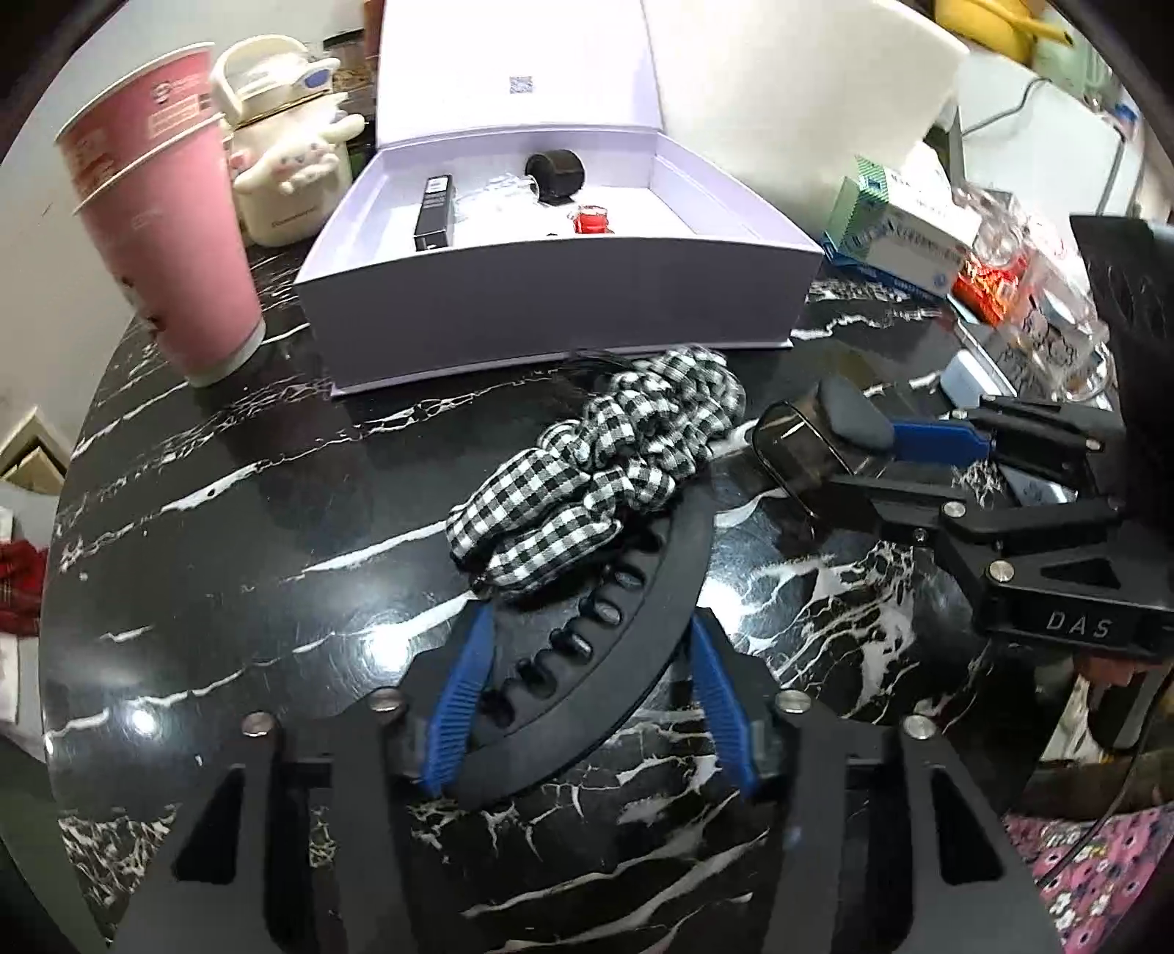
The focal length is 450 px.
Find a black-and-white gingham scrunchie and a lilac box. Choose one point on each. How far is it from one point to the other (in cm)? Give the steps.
Black-and-white gingham scrunchie: pixel (560, 498), depth: about 11.7 cm
Lilac box: pixel (633, 282), depth: about 16.3 cm
Offset in the image plane: about 8.9 cm
Depth offset = 16.3 - 11.7 = 4.6 cm
Distance = sqrt(offset in the image plane^2 + depth offset^2) = sqrt(8.9^2 + 4.6^2) = 10.0 cm
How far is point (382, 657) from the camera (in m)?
0.118
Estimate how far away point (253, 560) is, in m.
0.130
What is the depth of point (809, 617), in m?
0.133
